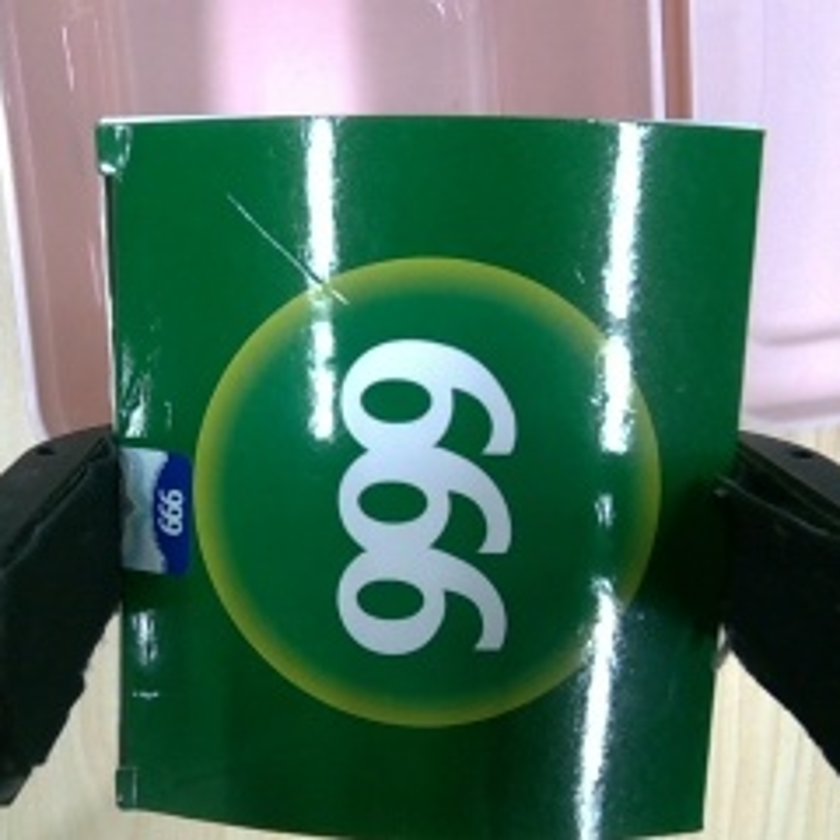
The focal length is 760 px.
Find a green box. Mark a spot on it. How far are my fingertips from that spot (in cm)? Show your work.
Where the fingertips would meet: pixel (401, 463), depth ≈ 11.2 cm
Green box: pixel (432, 295), depth ≈ 7.9 cm
Ahead = object depth - fingertip depth = 7.9 - 11.2 = -3.3 cm
Right of the fingertips ≈ 0.0 cm
Down from the fingertips ≈ -1.9 cm
Straight-line distance = √(ahead² + right² + down²) = √((-3.3)² + 0.0² + (-1.9)²) = 3.8 cm
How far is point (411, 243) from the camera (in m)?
0.078
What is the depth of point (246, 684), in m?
0.088
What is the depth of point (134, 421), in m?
0.086
